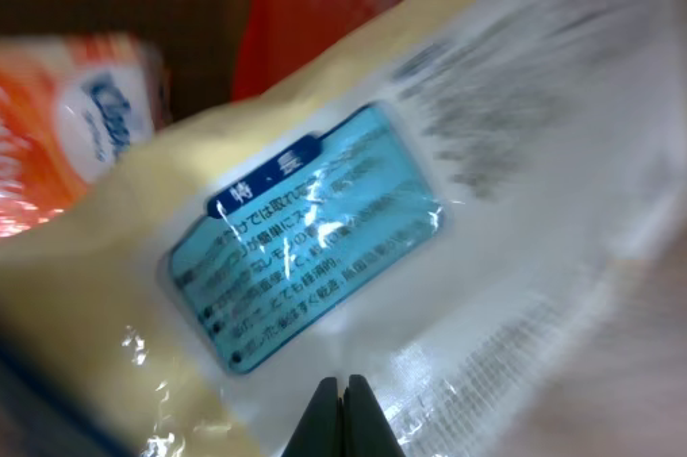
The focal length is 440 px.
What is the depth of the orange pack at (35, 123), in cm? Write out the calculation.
Real size ~ 4.9 cm
Edge pixels: (32, 38), (39, 222)
Apparent size = sqrt((39 - 32)**2 + (222 - 38)**2) = 184 px
Distance from the camera = focal length * real size / apparent size = 440 * 4.9 / 184 = 11.7 cm
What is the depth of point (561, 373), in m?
0.209
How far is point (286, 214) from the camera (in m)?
0.152
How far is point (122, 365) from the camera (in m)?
0.160
